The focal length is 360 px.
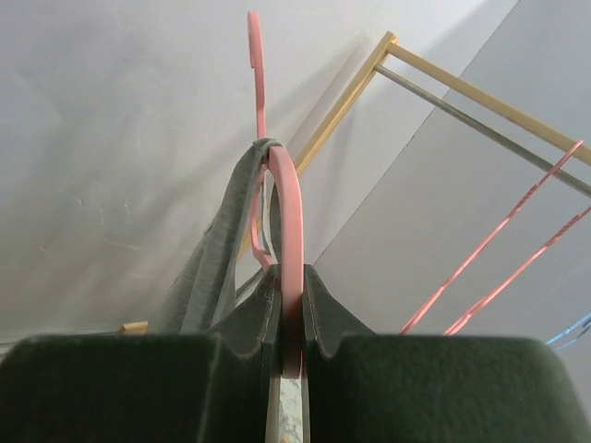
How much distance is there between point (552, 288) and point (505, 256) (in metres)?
0.087

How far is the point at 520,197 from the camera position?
0.641 metres

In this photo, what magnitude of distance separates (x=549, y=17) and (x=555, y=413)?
2.758ft

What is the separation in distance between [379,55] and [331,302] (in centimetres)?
50.0

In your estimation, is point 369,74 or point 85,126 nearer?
point 85,126

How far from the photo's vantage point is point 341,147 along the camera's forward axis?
2.162 feet

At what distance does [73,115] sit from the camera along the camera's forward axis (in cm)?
38.0

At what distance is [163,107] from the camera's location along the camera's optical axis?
0.430 m

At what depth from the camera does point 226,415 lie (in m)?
0.040

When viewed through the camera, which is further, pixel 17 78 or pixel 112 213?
pixel 112 213

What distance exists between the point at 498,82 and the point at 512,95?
3.9 cm

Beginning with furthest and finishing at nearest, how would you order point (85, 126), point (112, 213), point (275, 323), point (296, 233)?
point (112, 213)
point (85, 126)
point (296, 233)
point (275, 323)

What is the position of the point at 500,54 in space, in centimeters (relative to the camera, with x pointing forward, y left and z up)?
(68.2, -39.0, 32.5)

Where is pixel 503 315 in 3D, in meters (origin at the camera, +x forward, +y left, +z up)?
(0.642, -0.371, -0.160)

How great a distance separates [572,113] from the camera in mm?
606

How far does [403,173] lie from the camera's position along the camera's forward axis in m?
0.779

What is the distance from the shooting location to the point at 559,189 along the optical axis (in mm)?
610
